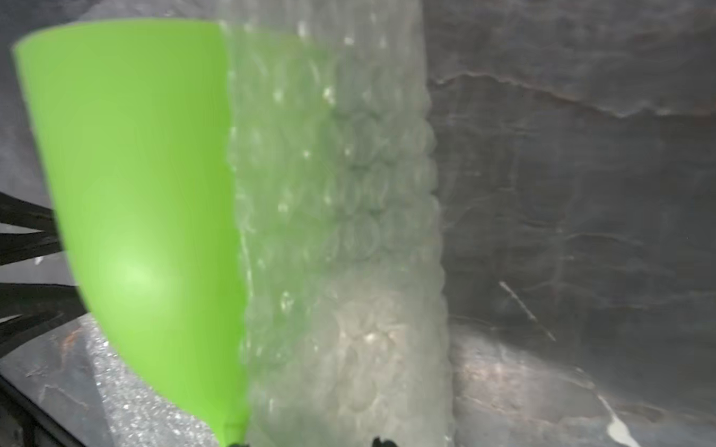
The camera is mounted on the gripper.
The spot at (564,316) is at a depth of 0.121 m.
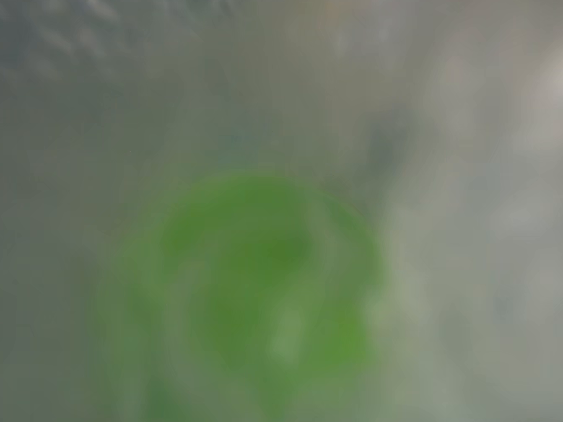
The spot at (18,294) is at a depth of 0.147 m.
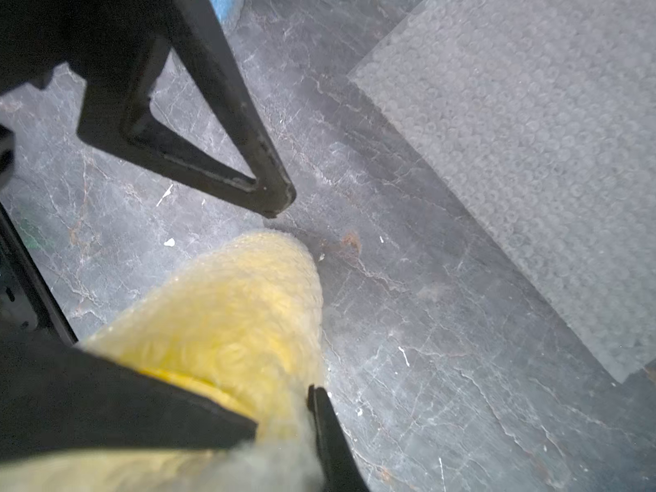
The spot at (112,253) is at a depth of 0.254 m.
